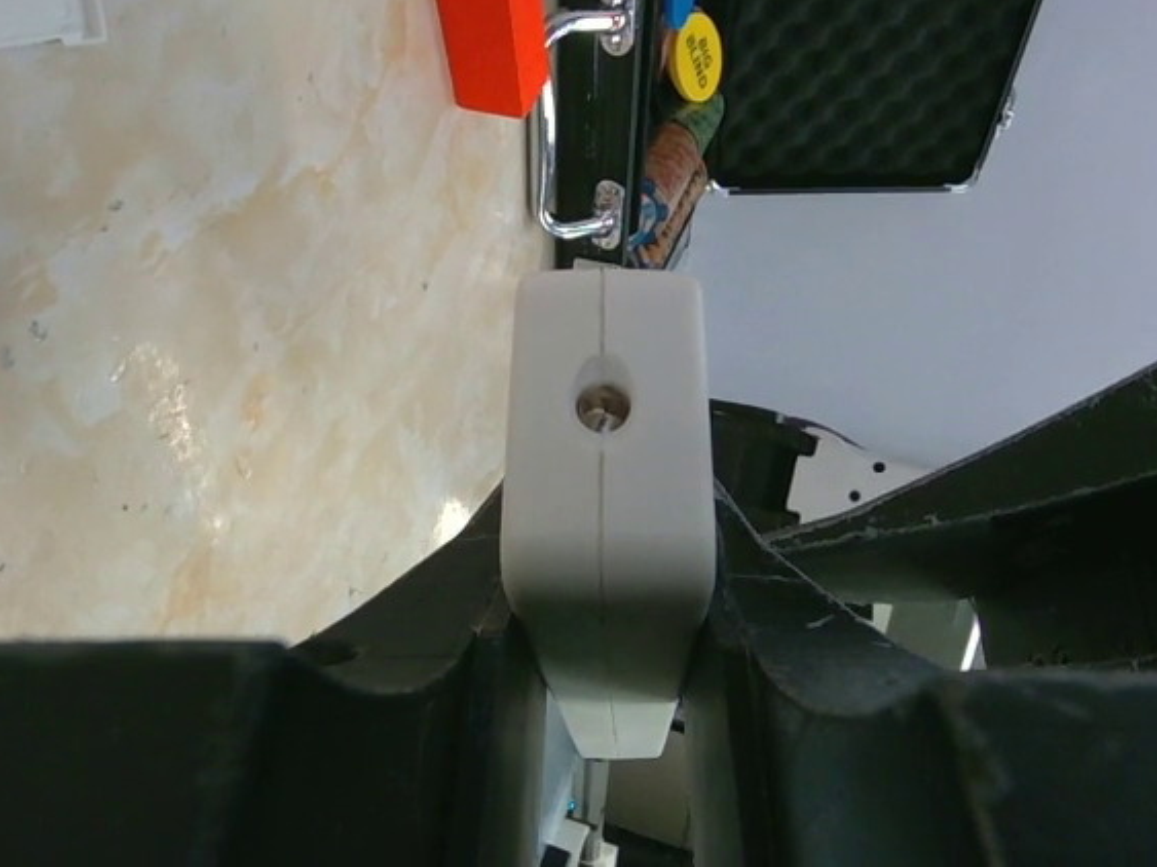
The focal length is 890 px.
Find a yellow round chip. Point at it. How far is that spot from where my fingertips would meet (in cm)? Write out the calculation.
Where the fingertips would meet: pixel (612, 490), depth ≈ 14.9 cm
Yellow round chip: pixel (697, 56), depth ≈ 52.4 cm
Ahead = object depth - fingertip depth = 52.4 - 14.9 = 37.5 cm
Right of the fingertips ≈ 5.0 cm
Down from the fingertips ≈ -20.7 cm
Total distance = sqrt(ahead^2 + right^2 + down^2) = sqrt(37.5^2 + 5.0^2 + (-20.7)^2) = 43.1 cm
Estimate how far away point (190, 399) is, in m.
0.206
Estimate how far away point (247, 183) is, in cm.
20.7
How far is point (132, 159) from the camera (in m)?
0.171
